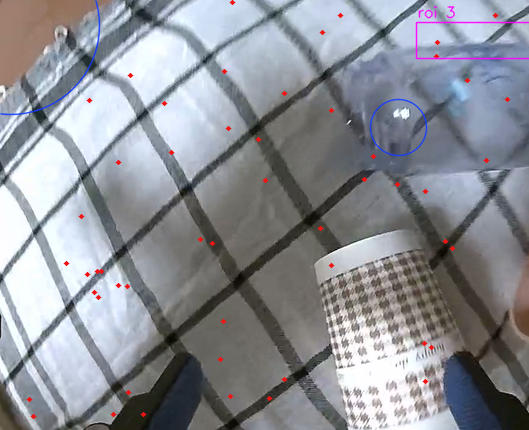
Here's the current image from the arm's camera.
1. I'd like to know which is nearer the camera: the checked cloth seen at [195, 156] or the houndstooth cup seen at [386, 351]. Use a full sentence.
Looking at the checked cloth seen at [195, 156] and the houndstooth cup seen at [386, 351], what sits nearer the lens is the houndstooth cup.
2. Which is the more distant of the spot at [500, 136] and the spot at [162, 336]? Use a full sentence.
Out of the spot at [500, 136] and the spot at [162, 336], the one further from the camera is the spot at [162, 336].
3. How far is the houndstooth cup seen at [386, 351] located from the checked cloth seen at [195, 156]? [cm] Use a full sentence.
From the houndstooth cup seen at [386, 351] to the checked cloth seen at [195, 156] it is 15.3 centimetres.
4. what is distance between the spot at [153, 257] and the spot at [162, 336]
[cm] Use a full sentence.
Going straight from the spot at [153, 257] to the spot at [162, 336] covers 4.6 centimetres.
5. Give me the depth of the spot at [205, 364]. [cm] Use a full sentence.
From the viewpoint of this photo, the spot at [205, 364] is 20.1 centimetres away.
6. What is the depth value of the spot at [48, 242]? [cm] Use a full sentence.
The camera is separated from the spot at [48, 242] by 22.9 centimetres.
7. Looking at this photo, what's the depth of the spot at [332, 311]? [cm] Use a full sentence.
The camera sees the spot at [332, 311] at a depth of 16.0 centimetres.
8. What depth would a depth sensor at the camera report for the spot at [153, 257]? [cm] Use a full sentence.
From where the picture was taken, the spot at [153, 257] is about 21.5 centimetres away.
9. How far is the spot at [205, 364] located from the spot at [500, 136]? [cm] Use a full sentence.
The direct distance between the spot at [205, 364] and the spot at [500, 136] works out to 19.7 centimetres.
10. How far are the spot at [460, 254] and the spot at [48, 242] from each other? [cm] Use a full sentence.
The distance of the spot at [460, 254] from the spot at [48, 242] is about 26.4 centimetres.
